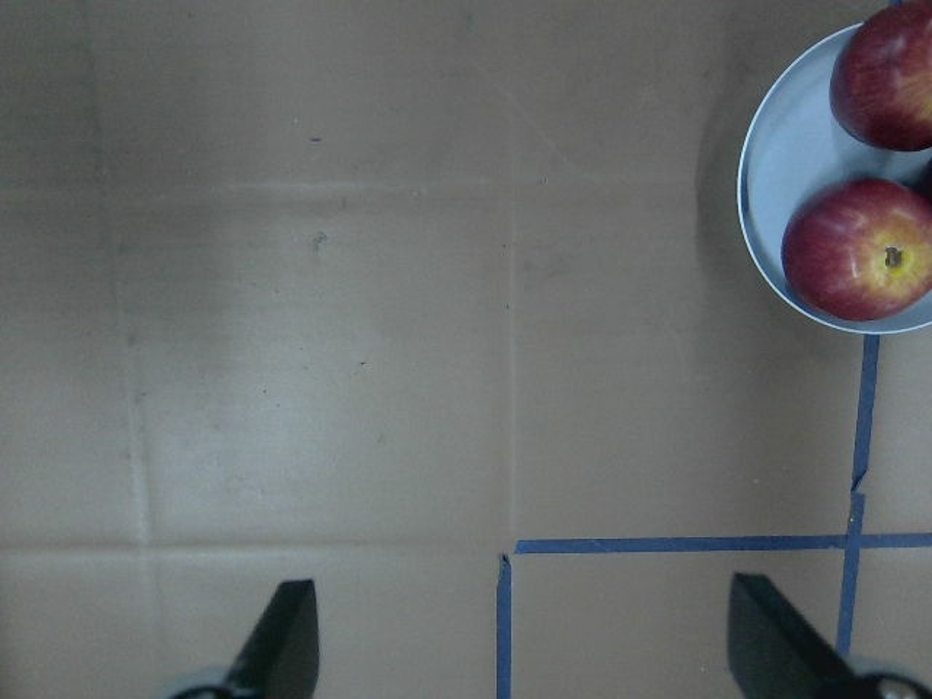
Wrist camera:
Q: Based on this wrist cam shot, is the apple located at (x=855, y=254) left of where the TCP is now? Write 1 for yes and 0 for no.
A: 0
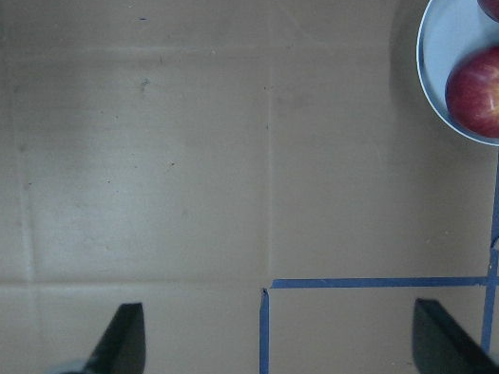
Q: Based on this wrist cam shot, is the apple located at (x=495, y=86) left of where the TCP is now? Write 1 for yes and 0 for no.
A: 0
